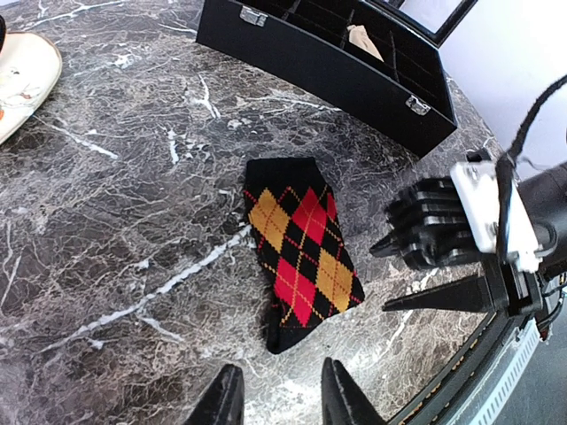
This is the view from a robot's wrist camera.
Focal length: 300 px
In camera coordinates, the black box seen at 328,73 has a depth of 335 millimeters.
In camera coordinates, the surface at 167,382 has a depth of 185 millimeters.
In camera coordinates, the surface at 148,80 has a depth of 292 millimeters.
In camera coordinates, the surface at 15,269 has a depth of 173 millimeters.
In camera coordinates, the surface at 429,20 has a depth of 457 millimeters.
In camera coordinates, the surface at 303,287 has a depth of 241 millimeters.
